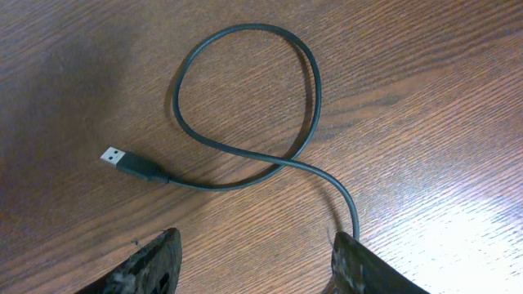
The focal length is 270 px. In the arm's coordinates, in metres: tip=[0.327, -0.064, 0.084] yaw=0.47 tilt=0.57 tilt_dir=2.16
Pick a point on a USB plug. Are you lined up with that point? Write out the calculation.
USB plug: at (131, 163)
Going straight down, the gripper lands at: (269, 213)
Gap right in the picture ~ -0.099 m
Gap up in the picture ~ 0.035 m
Picture right, in the arm's axes = (cos(yaw), sin(yaw)) = (cos(0.47), sin(0.47)) = (0.892, 0.453)
Picture up, in the arm's axes = (-sin(yaw), cos(yaw)) = (-0.453, 0.892)
Move = gap right * picture right + gap up * picture up = -0.099 * (0.892, 0.453) + 0.035 * (-0.453, 0.892) = (-0.104, -0.014) m
New position = tip + move = (0.327, -0.064) + (-0.104, -0.014) = (0.223, -0.078) m
Length of the move = sqrt((-0.104)**2 + (-0.014)**2) = 0.105 m
Lined up (within 0.02 m)? 0.105 >= 0.02, so no
